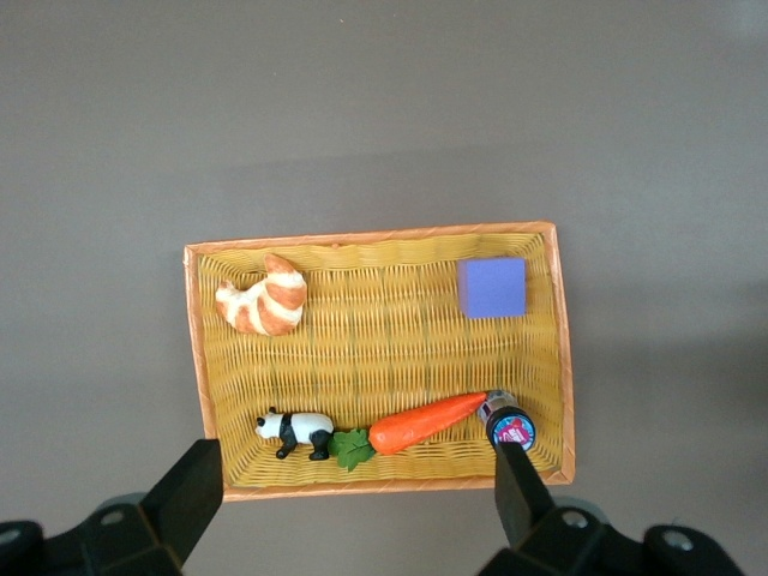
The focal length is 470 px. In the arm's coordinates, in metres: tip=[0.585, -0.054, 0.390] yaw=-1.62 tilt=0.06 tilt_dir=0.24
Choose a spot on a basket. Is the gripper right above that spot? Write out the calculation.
Basket: pixel (382, 345)
Where the gripper would land: (385, 335)
Offset right in the picture ≈ -0.005 m
Offset up in the picture ≈ -0.010 m
Picture right, in the arm's axes = (cos(yaw), sin(yaw)) = (cos(-1.62), sin(-1.62)) = (-0.049, -0.999)
Picture up, in the arm's axes = (-sin(yaw), cos(yaw)) = (0.999, -0.049)
Move = offset right × picture right + offset up × picture up = -0.005 × (-0.049, -0.999) + (-0.010) × (0.999, -0.049) = (-0.010, 0.005) m
Target = tip + move = (0.585, -0.054) + (-0.010, 0.005) = (0.575, -0.049) m
Length of the move = √((-0.010)² + 0.005²) = 0.011 m
Lined up (within 0.02 m)? 0.011 < 0.02, so yes
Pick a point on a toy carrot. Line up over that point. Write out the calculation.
Toy carrot: pixel (406, 429)
Where the gripper would land: (385, 335)
Offset right in the picture ≈ 0.022 m
Offset up in the picture ≈ -0.103 m
Picture right, in the arm's axes = (cos(yaw), sin(yaw)) = (cos(-1.62), sin(-1.62)) = (-0.049, -0.999)
Picture up, in the arm's axes = (-sin(yaw), cos(yaw)) = (0.999, -0.049)
Move = offset right × picture right + offset up × picture up = 0.022 × (-0.049, -0.999) + (-0.103) × (0.999, -0.049) = (-0.104, -0.017) m
Target = tip + move = (0.585, -0.054) + (-0.104, -0.017) = (0.481, -0.071) m
Length of the move = √((-0.104)² + (-0.017)²) = 0.105 m
Lined up to begin with (within 0.02 m)? 0.105 ≥ 0.02, so no
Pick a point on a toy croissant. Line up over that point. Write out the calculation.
Toy croissant: pixel (268, 309)
Where the gripper would land: (385, 335)
Offset right in the picture ≈ -0.126 m
Offset up in the picture ≈ 0.037 m
Picture right, in the arm's axes = (cos(yaw), sin(yaw)) = (cos(-1.62), sin(-1.62)) = (-0.049, -0.999)
Picture up, in the arm's axes = (-sin(yaw), cos(yaw)) = (0.999, -0.049)
Move = offset right × picture right + offset up × picture up = -0.126 × (-0.049, -0.999) + 0.037 × (0.999, -0.049) = (0.043, 0.124) m
Target = tip + move = (0.585, -0.054) + (0.043, 0.124) = (0.628, 0.070) m
Length of the move = √(0.043² + 0.124²) = 0.131 m
Lined up to begin with (within 0.02 m)? 0.131 ≥ 0.02, so no
